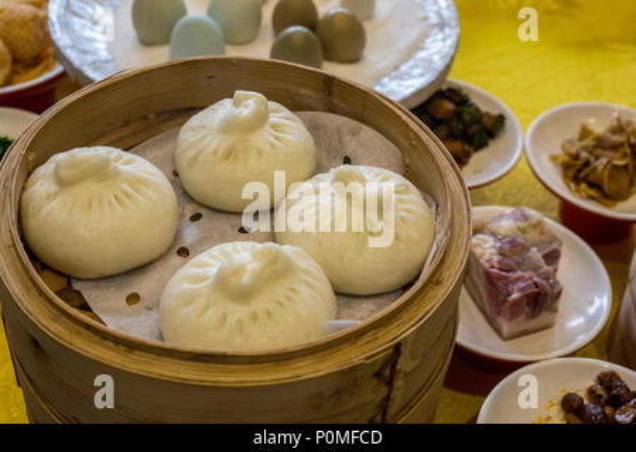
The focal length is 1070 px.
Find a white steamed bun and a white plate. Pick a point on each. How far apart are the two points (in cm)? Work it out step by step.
White steamed bun: pixel (246, 298), depth ~ 52.9 cm
White plate: pixel (571, 310), depth ~ 72.5 cm
Difference in the image plane ~ 20.8 cm
Depth difference = 72.5 - 52.9 = 19.6 cm
Straight-line distance = sqrt(difference in the image plane**2 + depth difference**2) = sqrt(20.8**2 + 19.6**2) = 28.6 cm
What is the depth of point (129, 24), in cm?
80.9
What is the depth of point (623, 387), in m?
0.632
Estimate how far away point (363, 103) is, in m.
0.608
